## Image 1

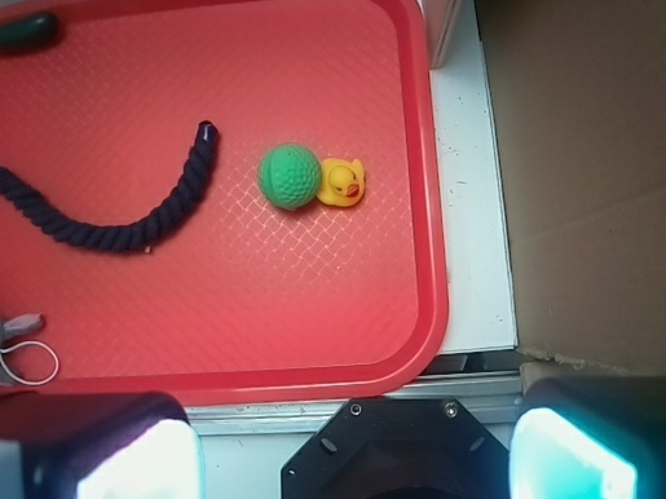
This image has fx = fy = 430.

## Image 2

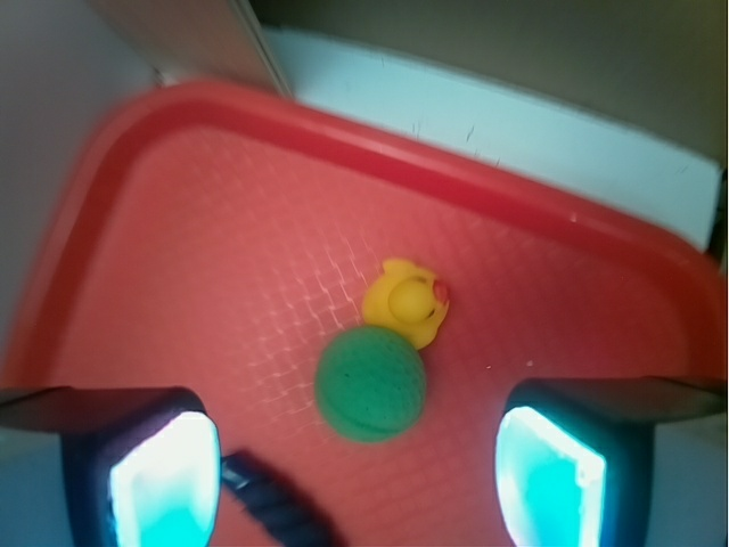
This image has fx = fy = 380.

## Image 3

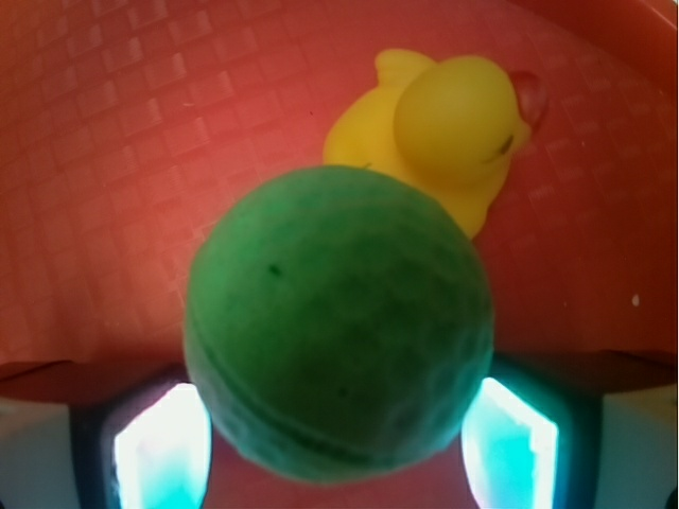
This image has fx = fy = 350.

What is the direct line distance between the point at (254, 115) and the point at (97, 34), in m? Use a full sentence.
The direct distance between the point at (254, 115) and the point at (97, 34) works out to 0.044 m.

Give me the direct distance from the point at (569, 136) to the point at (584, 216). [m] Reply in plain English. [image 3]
Straight-line distance, the point at (569, 136) to the point at (584, 216): 0.018 m.

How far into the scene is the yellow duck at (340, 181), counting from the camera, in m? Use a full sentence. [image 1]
The distance from the camera to the yellow duck at (340, 181) is 0.271 m.

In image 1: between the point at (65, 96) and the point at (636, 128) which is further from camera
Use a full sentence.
Given the point at (65, 96) and the point at (636, 128), the farther one from the lens is the point at (65, 96).

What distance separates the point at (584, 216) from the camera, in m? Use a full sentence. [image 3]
Relative to the camera, the point at (584, 216) sits at a depth of 0.071 m.

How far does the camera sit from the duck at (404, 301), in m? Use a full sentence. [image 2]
The distance from the camera to the duck at (404, 301) comes out to 0.133 m.

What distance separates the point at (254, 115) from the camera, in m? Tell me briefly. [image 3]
The depth of the point at (254, 115) is 0.073 m.

